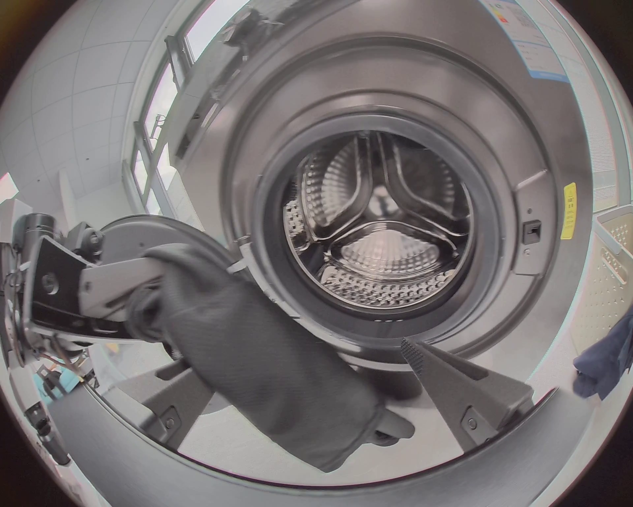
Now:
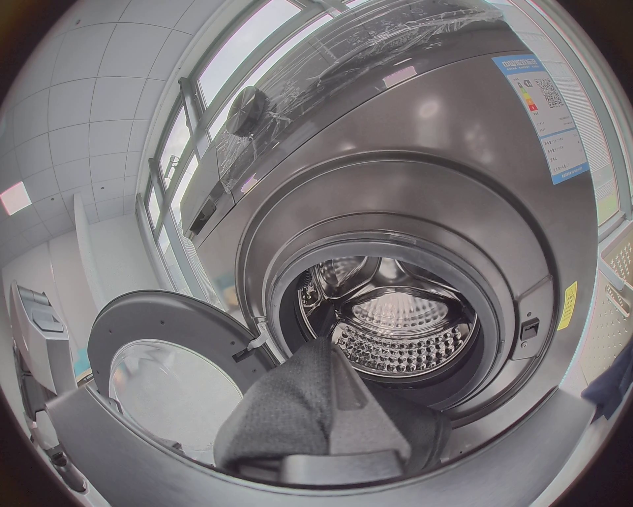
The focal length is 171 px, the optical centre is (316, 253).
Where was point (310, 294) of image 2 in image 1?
[298, 234]
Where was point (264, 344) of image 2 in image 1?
[247, 268]
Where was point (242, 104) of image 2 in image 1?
[237, 20]
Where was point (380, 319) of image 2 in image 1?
[369, 264]
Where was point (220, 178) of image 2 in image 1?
[208, 87]
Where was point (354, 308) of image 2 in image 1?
[343, 249]
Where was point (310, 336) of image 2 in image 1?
[297, 263]
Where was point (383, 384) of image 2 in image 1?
[373, 316]
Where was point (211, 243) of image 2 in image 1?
[196, 161]
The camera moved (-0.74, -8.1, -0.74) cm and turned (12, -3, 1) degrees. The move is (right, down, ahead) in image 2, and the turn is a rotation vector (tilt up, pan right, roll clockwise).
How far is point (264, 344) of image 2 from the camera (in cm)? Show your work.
Same point in image 1: (247, 268)
Lens distortion: too large to triangulate
Depth by eye ≈ 29.3 cm
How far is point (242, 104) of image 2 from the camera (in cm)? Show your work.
Same point in image 1: (237, 20)
Lens distortion: too large to triangulate
Depth by eye ≈ 14.3 cm
